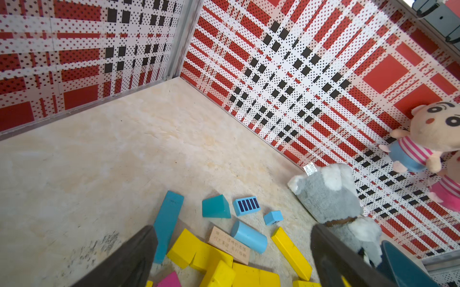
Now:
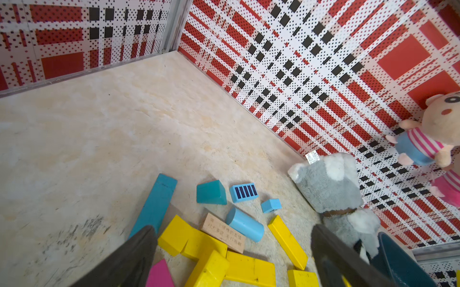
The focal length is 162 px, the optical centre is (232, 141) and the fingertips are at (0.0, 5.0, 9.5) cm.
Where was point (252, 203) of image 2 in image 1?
[255, 216]
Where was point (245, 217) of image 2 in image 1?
[249, 229]
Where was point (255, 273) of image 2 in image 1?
[260, 283]
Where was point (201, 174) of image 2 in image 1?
[205, 190]
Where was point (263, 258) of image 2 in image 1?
[268, 269]
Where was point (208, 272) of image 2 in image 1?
[216, 281]
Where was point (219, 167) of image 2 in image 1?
[222, 182]
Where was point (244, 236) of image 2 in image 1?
[249, 247]
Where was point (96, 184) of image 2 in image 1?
[112, 202]
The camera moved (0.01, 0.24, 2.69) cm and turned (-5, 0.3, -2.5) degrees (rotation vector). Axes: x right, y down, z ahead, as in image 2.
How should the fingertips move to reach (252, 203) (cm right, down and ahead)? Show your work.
In image 1: (255, 216)
Lens distortion: small
With the camera's turn undone = (255, 216) rotated by (5, -0.3, 2.5) degrees = (250, 200)
Disparity in y = 200 - 203 = -3 px, too small to triangulate
Depth by eye ≈ 33.0 cm
Right of the camera ≈ 4.2 cm
Down from the camera ≈ 11.8 cm
Offset = (right, down, depth) - fingertips = (4.2, 11.8, 33.0) - (0.0, 5.0, 9.5) = (4.2, 6.8, 23.5) cm
Between the fingers? no
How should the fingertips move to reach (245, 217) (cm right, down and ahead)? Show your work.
In image 1: (249, 229)
Lens distortion: small
With the camera's turn undone = (249, 229) rotated by (5, -0.3, 2.5) degrees = (244, 212)
Disparity in y = 212 - 217 = -5 px, too small to triangulate
Depth by eye ≈ 26.9 cm
Right of the camera ≈ 2.2 cm
Down from the camera ≈ 11.8 cm
Offset = (right, down, depth) - fingertips = (2.2, 11.8, 26.9) - (0.0, 5.0, 9.5) = (2.2, 6.8, 17.4) cm
Between the fingers? no
